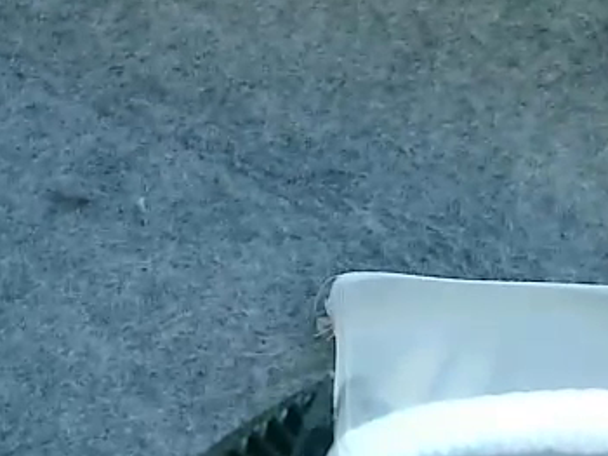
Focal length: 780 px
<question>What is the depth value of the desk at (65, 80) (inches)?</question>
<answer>That's 12.8 inches.</answer>
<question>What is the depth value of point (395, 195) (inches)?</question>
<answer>That's 11.7 inches.</answer>
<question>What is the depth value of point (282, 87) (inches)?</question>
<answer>That's 12.5 inches.</answer>
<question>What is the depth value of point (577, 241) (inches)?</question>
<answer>That's 11.3 inches.</answer>
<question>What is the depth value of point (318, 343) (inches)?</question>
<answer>That's 11.1 inches.</answer>
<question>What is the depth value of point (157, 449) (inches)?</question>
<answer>That's 10.7 inches.</answer>
